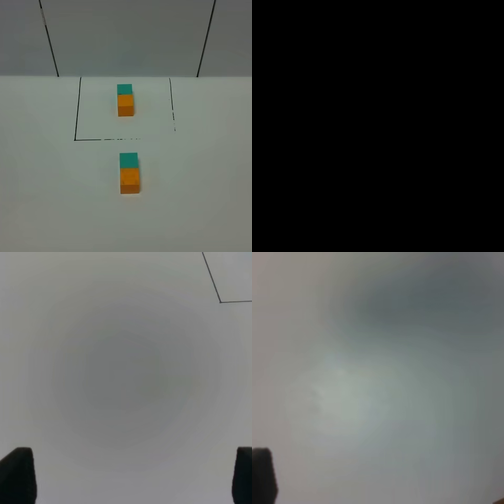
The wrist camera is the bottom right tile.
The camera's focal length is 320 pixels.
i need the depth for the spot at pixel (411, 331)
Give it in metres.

0.291 meters.

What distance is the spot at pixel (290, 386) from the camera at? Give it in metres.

0.304 meters.

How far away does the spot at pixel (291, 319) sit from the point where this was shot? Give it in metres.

0.292 meters.

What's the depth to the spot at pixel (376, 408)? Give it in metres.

0.305 meters.

